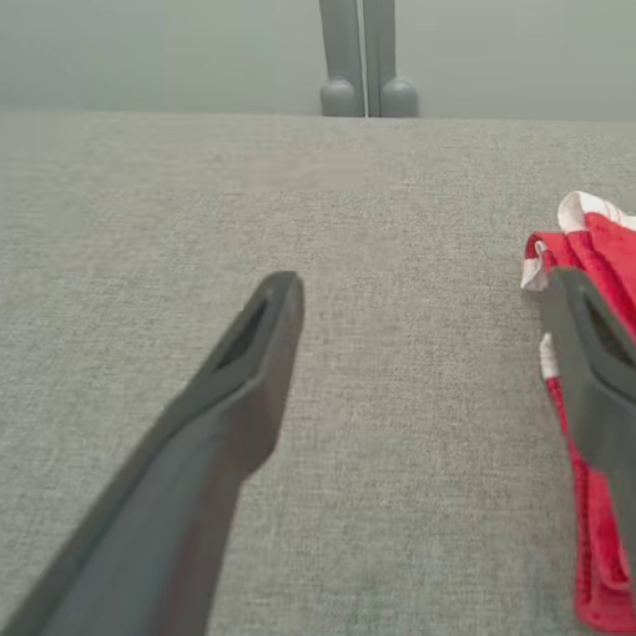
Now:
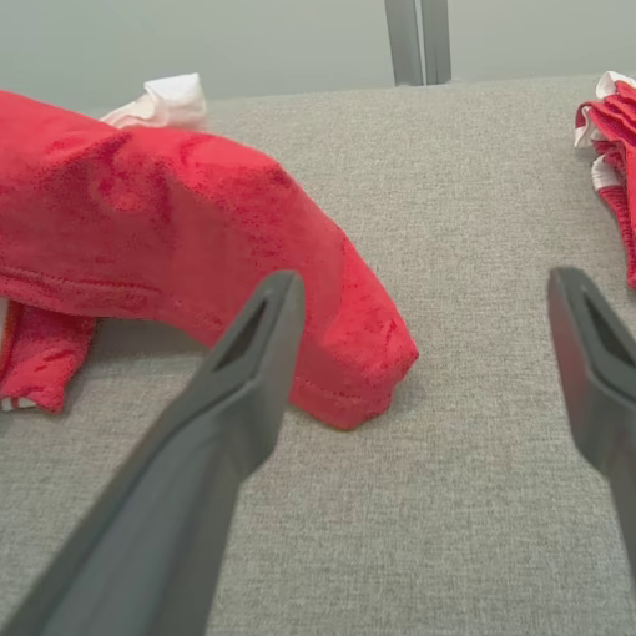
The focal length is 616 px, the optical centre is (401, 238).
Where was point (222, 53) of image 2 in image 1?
[117, 25]
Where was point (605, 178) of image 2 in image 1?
[558, 363]
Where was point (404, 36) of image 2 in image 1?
[340, 24]
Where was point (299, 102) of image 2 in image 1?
[168, 143]
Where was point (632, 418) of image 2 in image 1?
on the gripper
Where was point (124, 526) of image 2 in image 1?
on the gripper
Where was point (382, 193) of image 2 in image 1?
hidden
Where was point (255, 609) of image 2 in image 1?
out of view
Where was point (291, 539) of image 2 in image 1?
out of view
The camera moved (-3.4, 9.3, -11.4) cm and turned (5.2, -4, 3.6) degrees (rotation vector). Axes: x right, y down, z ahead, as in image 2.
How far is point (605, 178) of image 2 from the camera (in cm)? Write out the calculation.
In image 1: (558, 363)
Lens distortion: small
Without the rotation = (558, 363) rotated by (-5.2, 4, -3.6) degrees = (619, 414)
Parallax in y = 414 - 178 = 236 px
Pixels from centre = 414 - 238 = 176 px
Depth = (focal length * move down - pixels from centre * move ahead) / parallax = (616 * 9.3 - 176 * (-11.4)) / 236 = (5728.8 - (-2006.4)) / 236 = 7735.2 / 236 = 32.8 cm
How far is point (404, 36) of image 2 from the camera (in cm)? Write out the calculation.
In image 1: (340, 24)
Lens distortion: small
Without the rotation = (340, 24) rotated by (-5.2, 4, -3.6) degrees = (373, 89)
Parallax in y = 89 - 36 = 53 px
Pixels from centre = 89 - 238 = -149 px
Depth = (focal length * move down - pixels from centre * move ahead) / parallax = (616 * 9.3 - (-149) * (-11.4)) / 53 = (5728.8 - 1698.6) / 53 = 4030.2 / 53 = 76.0 cm
